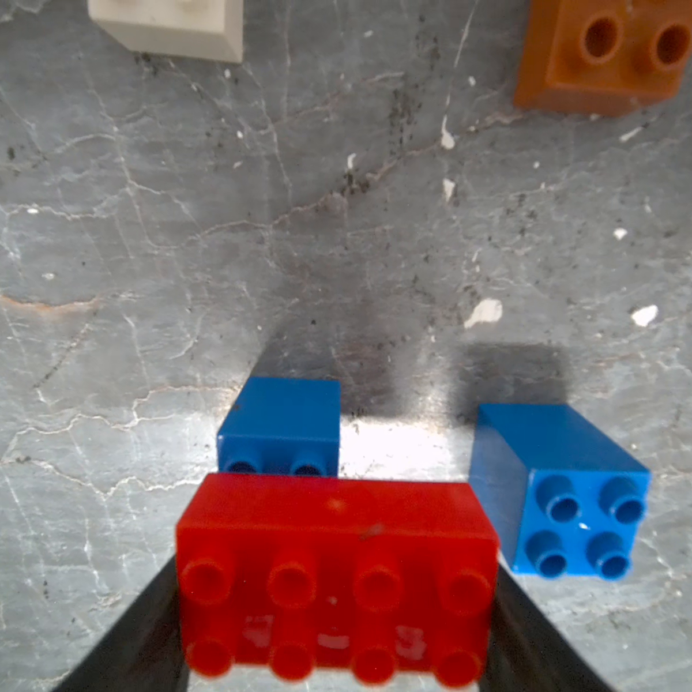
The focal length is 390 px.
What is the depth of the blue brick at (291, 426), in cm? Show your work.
Actual span ≈ 3.1 cm
Edge pixels: (222, 423), (339, 429)
Span in the image = sqrt((339 - 222)^2 + (429 - 423)^2) = 117 px
Distance = focal length * actual span / span in the image = 390 * 3.1 / 117 = 10.3 cm
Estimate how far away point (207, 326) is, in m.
0.129
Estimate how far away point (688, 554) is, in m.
0.152
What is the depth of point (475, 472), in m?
0.137
